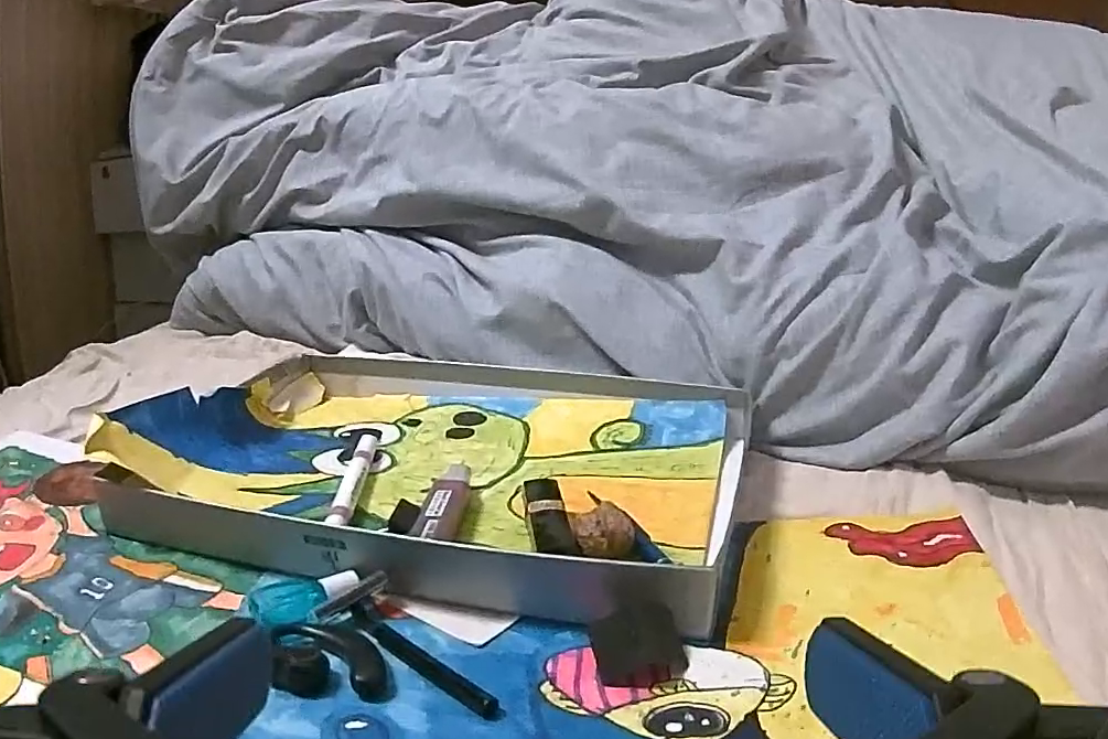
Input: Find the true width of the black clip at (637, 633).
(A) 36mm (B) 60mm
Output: A
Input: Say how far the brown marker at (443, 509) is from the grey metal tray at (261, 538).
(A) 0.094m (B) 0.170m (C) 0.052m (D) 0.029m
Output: A
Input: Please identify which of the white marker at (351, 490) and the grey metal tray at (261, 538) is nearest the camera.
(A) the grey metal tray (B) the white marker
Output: A
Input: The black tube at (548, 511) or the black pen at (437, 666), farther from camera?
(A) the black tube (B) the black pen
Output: A
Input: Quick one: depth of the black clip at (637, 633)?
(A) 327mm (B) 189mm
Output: A
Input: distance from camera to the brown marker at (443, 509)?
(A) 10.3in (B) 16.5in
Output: B
